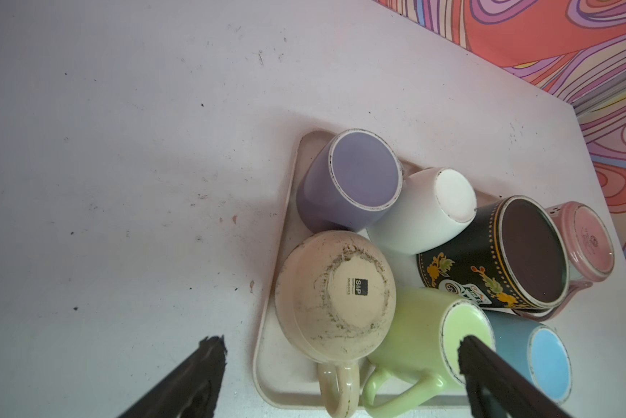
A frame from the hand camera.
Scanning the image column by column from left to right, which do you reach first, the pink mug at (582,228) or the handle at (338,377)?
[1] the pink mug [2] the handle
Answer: [2] the handle
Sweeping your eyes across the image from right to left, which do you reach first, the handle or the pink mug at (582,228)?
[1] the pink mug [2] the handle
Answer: [1] the pink mug
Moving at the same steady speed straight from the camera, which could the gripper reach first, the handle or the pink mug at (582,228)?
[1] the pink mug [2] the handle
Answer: [2] the handle
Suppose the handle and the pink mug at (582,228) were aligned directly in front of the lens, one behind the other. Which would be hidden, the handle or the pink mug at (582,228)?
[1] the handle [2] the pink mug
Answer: [2] the pink mug
